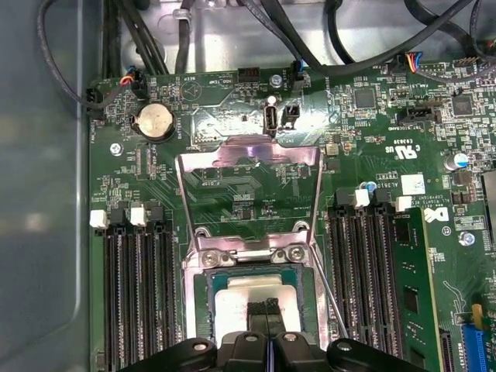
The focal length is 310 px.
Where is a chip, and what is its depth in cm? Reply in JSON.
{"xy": [364, 96], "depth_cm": 18.1}
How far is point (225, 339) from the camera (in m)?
0.110
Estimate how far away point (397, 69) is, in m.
0.184
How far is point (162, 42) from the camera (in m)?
0.204
